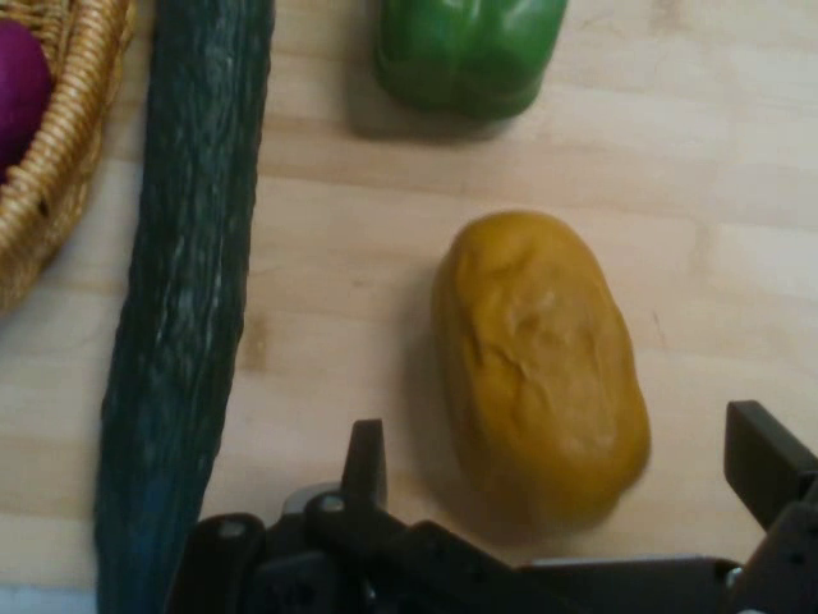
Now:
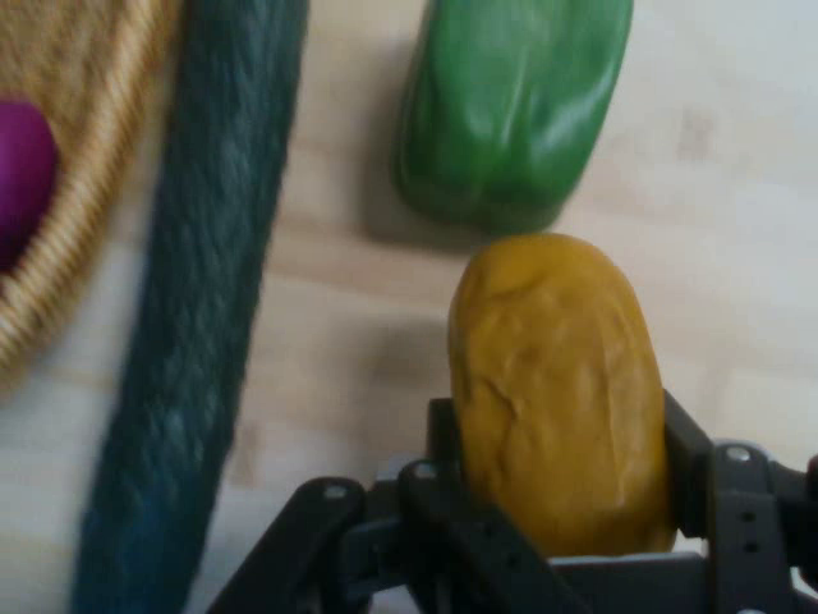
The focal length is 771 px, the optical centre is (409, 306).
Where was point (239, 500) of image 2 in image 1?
[255, 386]
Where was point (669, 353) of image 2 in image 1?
[654, 219]
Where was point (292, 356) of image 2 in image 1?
[292, 249]
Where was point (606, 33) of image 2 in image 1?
out of view
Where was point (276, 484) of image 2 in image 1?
[289, 368]
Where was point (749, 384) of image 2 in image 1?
[733, 241]
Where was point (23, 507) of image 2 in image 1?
[48, 407]
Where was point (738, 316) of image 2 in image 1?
[717, 178]
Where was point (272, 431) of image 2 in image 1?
[281, 320]
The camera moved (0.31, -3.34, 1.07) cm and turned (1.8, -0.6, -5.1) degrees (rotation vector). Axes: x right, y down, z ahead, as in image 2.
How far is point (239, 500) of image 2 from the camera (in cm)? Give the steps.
Match in image 1: (255, 386)
Lens distortion: small
Without the rotation = (255, 386) rotated by (-1.8, 0.6, 5.1) degrees = (255, 397)
Shift in y = 397 - 500 = -103 px
Pixels from centre = 397 - 306 = 91 px
Depth = (focal length × move down - pixels from centre × move ahead) / shift = (771 × (-3.34) - 91 × 1.07) / (-103) = (-2575.14 - 97.37) / (-103) = -2672.51 / (-103) = 25.9 cm
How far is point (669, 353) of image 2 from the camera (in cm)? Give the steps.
Match in image 1: (654, 219)
Lens distortion: small
Without the rotation = (654, 219) rotated by (-1.8, 0.6, 5.1) degrees = (668, 266)
Shift in y = 266 - 353 = -87 px
Pixels from centre = 266 - 306 = -40 px
Depth = (focal length × move down - pixels from centre × move ahead) / shift = (771 × (-3.34) - (-40) × 1.07) / (-87) = (-2575.14 - (-42.8)) / (-87) = -2532.34 / (-87) = 29.1 cm
